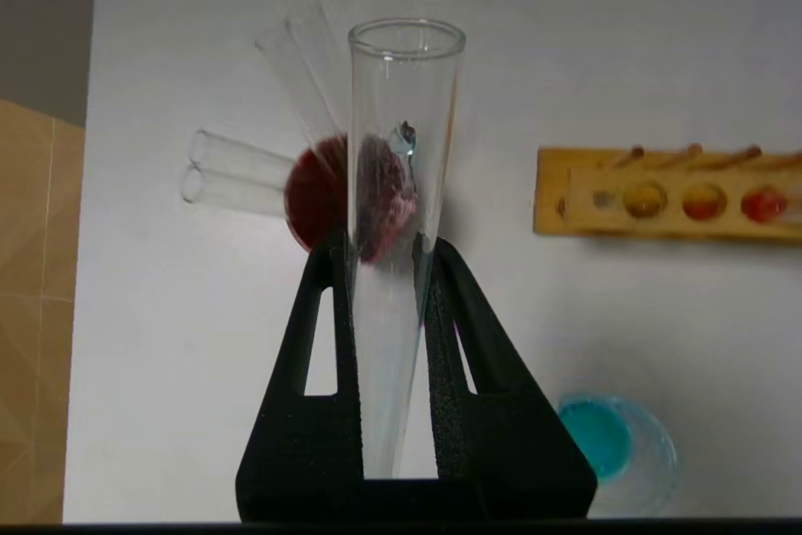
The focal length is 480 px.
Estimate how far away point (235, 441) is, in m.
0.41
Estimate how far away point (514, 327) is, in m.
0.37
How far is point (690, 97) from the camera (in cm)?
34.5
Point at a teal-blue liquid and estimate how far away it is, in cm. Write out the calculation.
Pixel: (598, 429)
Endpoints: (580, 399), (623, 469)
Span in pixels = √((623 − 580)² + (469 − 399)²) = 82 px
Actual span ≈ 5.7 cm
Depth = focal length × actual span / span in pixels = 480 × 5.7 / 82 = 33.4 cm
